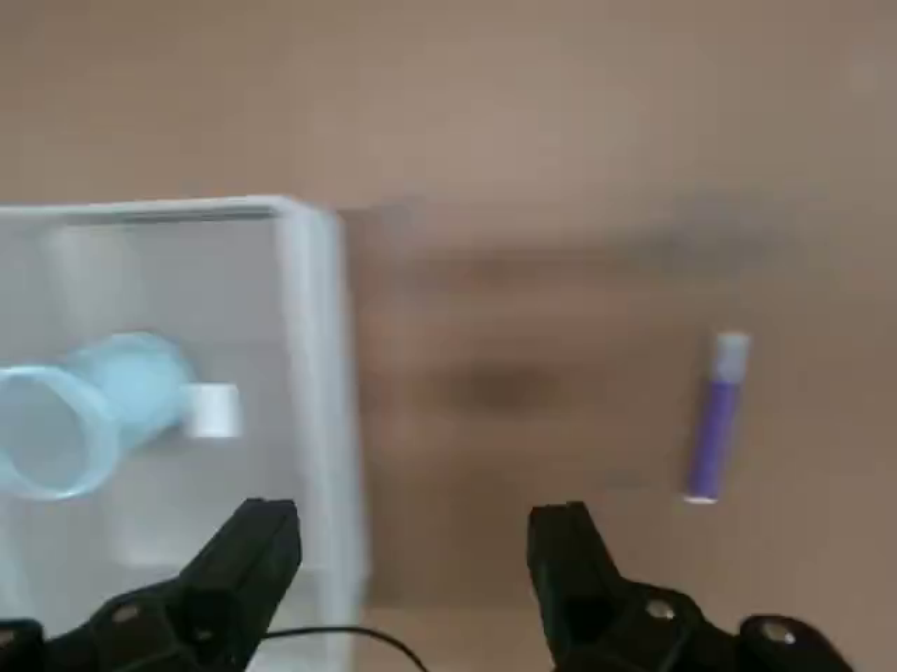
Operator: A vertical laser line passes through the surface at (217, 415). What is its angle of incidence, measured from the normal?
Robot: 0°
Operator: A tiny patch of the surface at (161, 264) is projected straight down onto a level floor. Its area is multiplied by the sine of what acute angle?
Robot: 90°
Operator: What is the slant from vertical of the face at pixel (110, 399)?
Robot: 5°
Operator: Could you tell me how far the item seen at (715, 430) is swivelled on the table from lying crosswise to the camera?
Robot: 86°
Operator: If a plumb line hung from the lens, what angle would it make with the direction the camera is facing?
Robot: 15°
